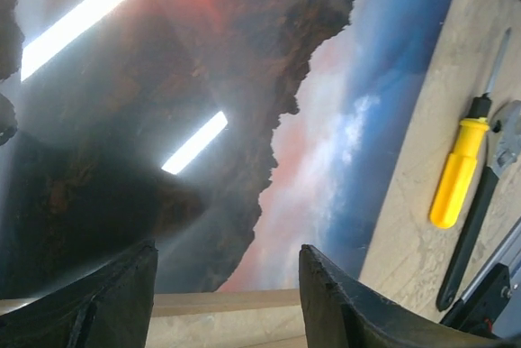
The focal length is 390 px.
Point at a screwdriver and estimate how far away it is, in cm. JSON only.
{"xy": [461, 160], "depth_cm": 28.0}
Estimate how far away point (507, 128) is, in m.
0.308
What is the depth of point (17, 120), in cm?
12.3
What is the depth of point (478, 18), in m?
0.259
